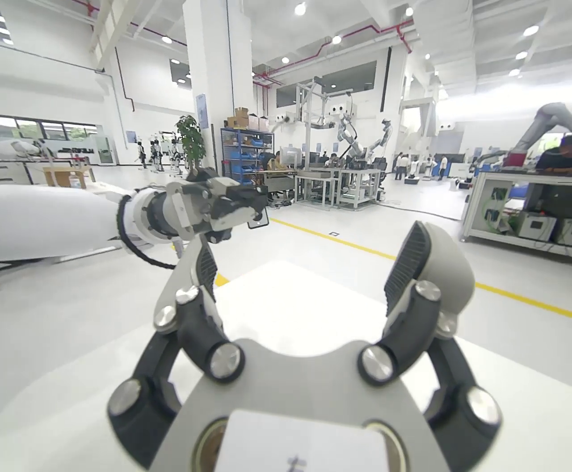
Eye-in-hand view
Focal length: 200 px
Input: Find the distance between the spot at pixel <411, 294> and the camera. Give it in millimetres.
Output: Around 69mm.
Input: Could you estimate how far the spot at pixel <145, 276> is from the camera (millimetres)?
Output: 1778mm or so.
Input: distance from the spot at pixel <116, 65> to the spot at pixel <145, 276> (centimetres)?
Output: Around 737.8cm, point to point.
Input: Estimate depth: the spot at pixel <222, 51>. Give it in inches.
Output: 169.1in, roughly.
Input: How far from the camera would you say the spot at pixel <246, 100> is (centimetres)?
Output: 486.7cm from the camera.
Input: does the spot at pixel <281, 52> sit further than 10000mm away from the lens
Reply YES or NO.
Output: NO
